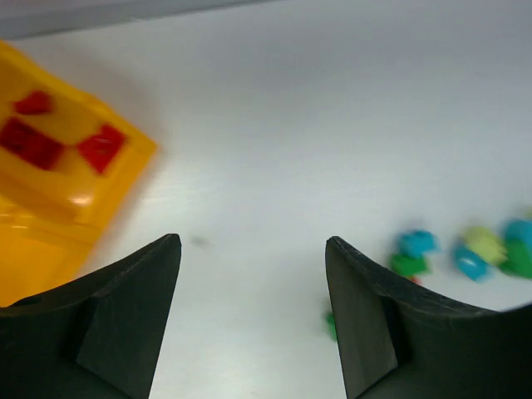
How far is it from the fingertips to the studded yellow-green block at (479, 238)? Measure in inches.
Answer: 12.6 inches
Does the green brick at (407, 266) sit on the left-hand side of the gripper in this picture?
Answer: no
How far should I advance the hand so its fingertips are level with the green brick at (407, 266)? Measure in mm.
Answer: 89 millimeters
